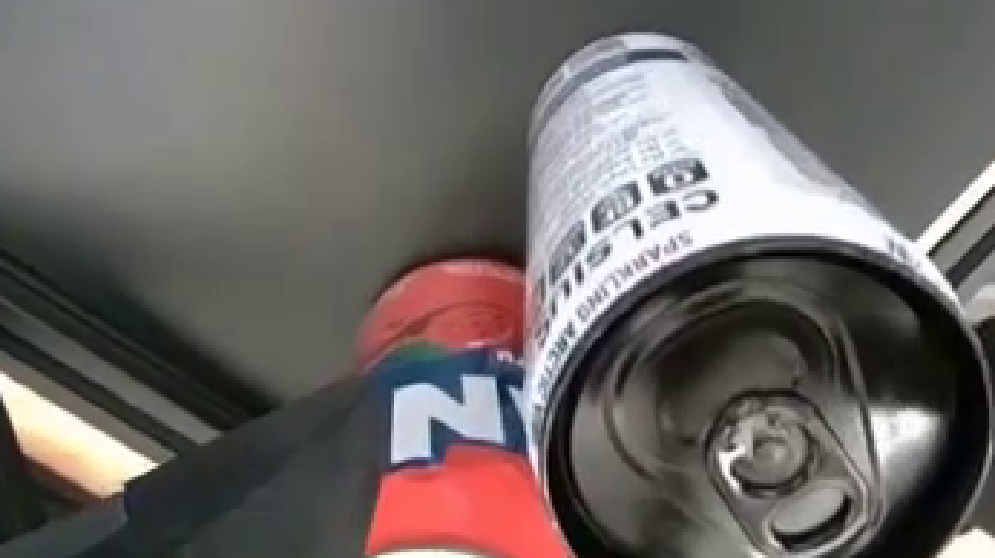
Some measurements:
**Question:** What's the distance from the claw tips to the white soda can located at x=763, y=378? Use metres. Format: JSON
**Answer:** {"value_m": 0.011}

